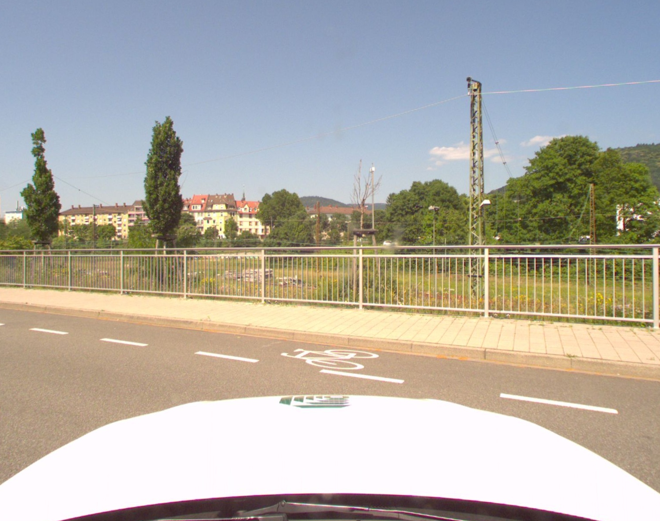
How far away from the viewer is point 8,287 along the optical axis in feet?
47.7

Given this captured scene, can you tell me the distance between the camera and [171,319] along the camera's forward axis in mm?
8486

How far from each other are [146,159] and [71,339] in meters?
8.06

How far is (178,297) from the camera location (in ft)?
39.7

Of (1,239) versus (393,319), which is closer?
(393,319)

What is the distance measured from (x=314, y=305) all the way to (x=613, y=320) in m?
5.63

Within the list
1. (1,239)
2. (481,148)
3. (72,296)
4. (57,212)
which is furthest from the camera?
(1,239)

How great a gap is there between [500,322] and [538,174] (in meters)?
81.3

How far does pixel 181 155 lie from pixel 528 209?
75816 mm

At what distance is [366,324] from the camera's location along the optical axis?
759cm

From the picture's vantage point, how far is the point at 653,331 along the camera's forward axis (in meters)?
6.72

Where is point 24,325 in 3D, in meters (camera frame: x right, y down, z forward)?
(-6.11, 1.27, 8.35)

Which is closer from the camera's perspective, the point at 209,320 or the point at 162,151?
the point at 209,320

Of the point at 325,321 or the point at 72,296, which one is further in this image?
the point at 72,296

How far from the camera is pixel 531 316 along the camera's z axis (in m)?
8.56

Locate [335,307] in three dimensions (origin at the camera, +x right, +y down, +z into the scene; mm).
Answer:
(98, 992, 9451)

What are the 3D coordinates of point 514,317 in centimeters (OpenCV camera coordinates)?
(327, 100, 793)

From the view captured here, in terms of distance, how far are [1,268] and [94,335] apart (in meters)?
10.6

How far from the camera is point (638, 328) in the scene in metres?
6.98

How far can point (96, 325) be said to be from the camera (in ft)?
27.6

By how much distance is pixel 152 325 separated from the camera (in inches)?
331

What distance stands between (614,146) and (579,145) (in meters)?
5.25

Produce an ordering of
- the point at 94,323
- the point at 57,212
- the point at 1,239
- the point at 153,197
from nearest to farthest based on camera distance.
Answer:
the point at 94,323 < the point at 153,197 < the point at 57,212 < the point at 1,239
